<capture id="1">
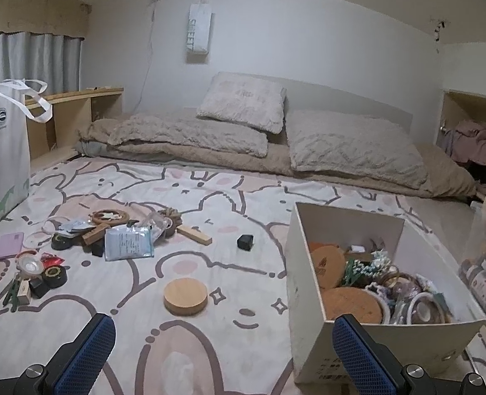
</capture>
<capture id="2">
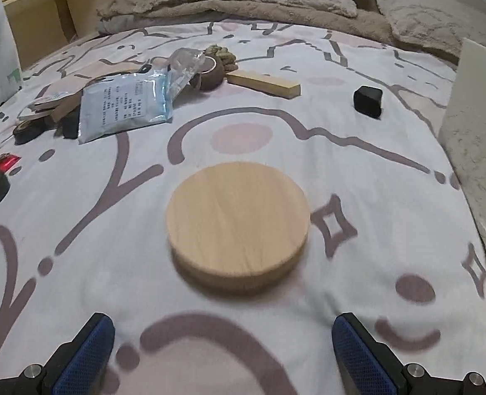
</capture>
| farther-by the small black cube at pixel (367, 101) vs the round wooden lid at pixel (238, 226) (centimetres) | 10 |
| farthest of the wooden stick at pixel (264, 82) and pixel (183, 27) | pixel (183, 27) |
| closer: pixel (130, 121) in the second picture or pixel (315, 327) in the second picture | pixel (315, 327) in the second picture |
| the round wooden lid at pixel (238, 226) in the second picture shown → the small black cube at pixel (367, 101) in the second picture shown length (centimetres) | 19 |
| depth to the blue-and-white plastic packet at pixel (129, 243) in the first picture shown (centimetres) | 46 |
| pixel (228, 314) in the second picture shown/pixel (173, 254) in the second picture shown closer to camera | pixel (228, 314) in the second picture shown |
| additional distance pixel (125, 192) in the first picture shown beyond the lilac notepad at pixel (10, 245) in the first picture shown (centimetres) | 34 |
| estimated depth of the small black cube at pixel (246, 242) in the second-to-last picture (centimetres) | 51 |
